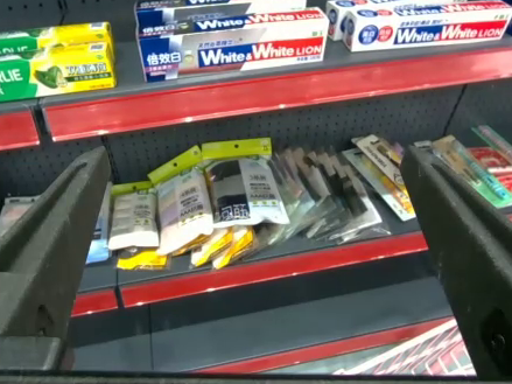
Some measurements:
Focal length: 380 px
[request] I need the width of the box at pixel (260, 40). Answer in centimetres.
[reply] 6.4 cm.
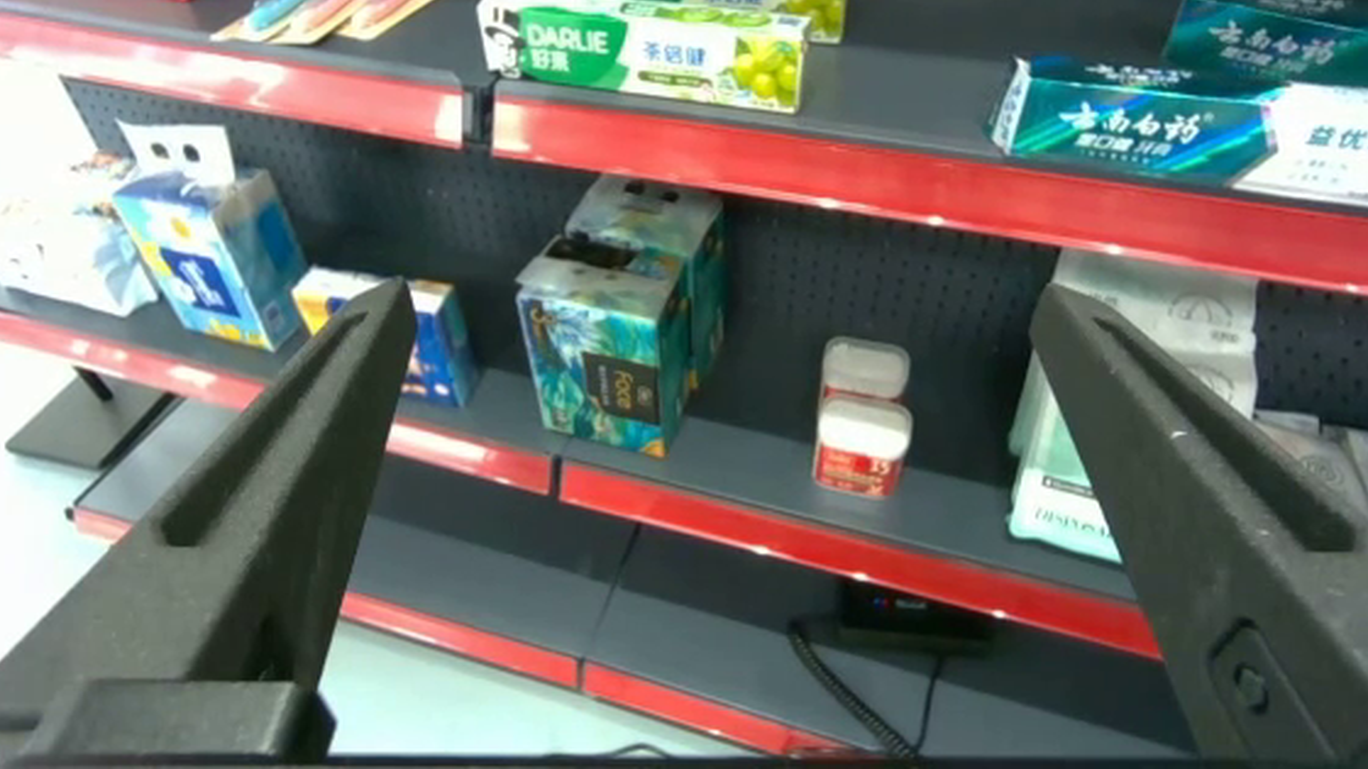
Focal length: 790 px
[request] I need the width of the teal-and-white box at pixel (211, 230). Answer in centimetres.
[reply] 15.1 cm.
